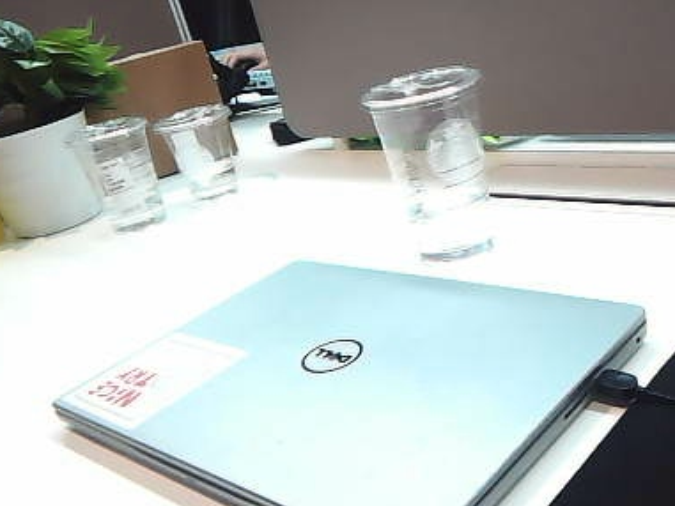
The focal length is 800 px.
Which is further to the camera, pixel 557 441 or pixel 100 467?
pixel 100 467

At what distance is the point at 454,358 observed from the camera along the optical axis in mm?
466

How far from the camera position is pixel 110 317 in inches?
28.85

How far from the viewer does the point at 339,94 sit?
107.6 cm

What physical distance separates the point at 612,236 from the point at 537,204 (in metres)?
0.12

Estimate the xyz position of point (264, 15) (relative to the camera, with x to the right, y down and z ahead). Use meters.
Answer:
(-0.098, -0.324, 1.109)

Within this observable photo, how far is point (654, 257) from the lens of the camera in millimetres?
562

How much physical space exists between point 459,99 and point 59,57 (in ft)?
2.12

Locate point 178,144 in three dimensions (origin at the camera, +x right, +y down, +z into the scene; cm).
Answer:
(-19.5, -13.4, 101.6)

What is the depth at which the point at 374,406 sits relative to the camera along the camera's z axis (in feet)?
1.45

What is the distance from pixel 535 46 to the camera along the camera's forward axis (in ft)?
2.67

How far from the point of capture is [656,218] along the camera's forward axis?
624 mm

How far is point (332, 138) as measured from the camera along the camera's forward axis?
119.3 centimetres

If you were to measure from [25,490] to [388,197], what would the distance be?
18.56 inches

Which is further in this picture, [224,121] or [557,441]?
[224,121]

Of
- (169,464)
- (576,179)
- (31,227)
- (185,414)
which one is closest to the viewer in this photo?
(169,464)

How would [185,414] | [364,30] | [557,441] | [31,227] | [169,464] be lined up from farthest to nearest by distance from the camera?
[31,227], [364,30], [185,414], [169,464], [557,441]

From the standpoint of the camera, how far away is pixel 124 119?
1.00 m

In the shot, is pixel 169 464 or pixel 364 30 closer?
pixel 169 464

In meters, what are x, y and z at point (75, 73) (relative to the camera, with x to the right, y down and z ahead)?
(-0.331, -0.229, 1.063)

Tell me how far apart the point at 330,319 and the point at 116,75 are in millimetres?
681

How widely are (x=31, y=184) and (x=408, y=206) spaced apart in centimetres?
58.3

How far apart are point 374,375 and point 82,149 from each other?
2.001ft
